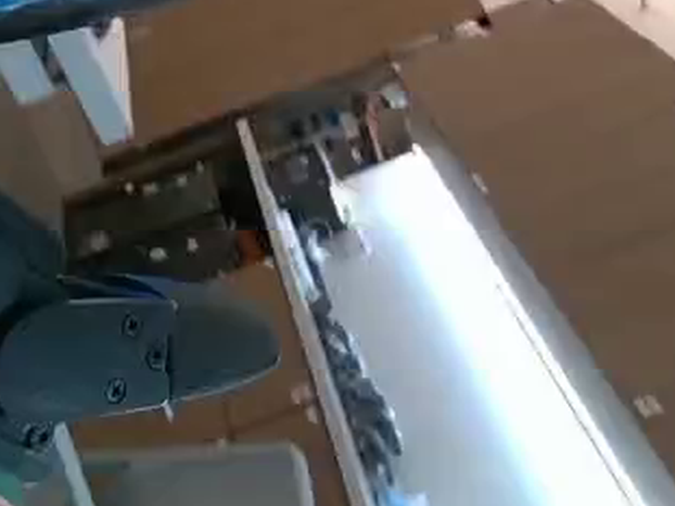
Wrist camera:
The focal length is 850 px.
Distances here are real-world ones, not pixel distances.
Question: Based on this photo, what's the distance between pixel [103, 433] and pixel [604, 135]?
Answer: 1.83 metres

Question: How far is pixel [604, 135] from where the picture was taken?
Answer: 2.84 metres

Question: distance from camera to pixel [313, 20]?
Answer: 4.12 metres

Question: Give me the depth of pixel [103, 433].
Answer: 2.52 metres

Question: Tell me the distance between pixel [259, 418] and pixel [313, 20].
Answer: 2.32 metres

